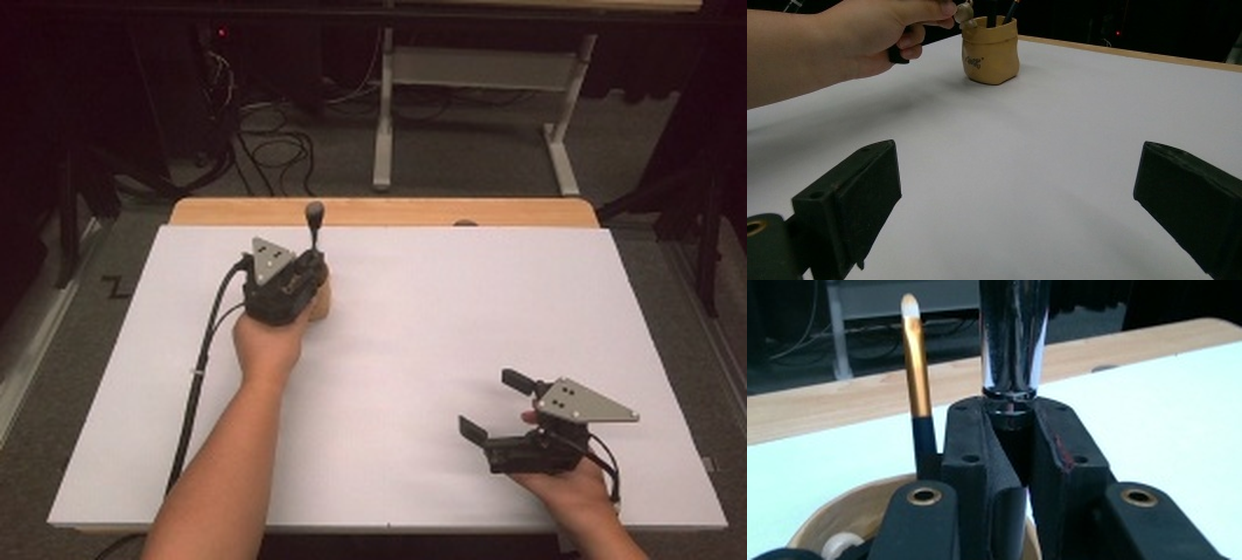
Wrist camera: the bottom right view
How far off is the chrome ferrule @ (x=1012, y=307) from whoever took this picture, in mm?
About 87 mm from the camera.

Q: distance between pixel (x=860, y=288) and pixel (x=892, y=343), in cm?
About 47.1 cm.

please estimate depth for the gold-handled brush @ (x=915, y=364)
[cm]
14.2 cm.

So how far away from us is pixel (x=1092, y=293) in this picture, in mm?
Maybe 2382 mm.

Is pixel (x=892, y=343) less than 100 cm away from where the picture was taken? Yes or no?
No.

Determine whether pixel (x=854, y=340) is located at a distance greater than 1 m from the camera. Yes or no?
Yes.

